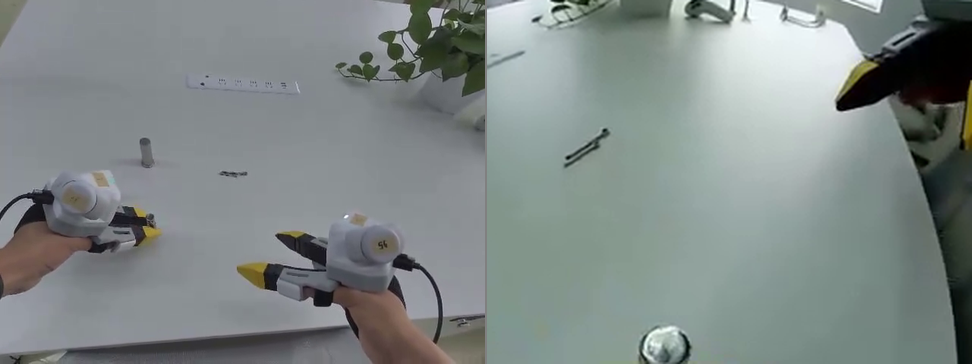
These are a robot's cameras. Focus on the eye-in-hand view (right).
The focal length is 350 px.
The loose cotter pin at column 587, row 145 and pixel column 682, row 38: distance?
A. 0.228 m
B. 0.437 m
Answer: B
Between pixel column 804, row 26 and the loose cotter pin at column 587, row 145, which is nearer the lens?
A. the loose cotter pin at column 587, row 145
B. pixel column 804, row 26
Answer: A
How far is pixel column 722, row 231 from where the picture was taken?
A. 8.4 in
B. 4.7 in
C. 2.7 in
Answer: A
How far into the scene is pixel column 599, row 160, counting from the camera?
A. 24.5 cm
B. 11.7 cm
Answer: A
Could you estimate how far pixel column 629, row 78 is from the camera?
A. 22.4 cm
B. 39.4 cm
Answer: B
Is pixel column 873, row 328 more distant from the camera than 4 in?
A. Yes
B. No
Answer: A
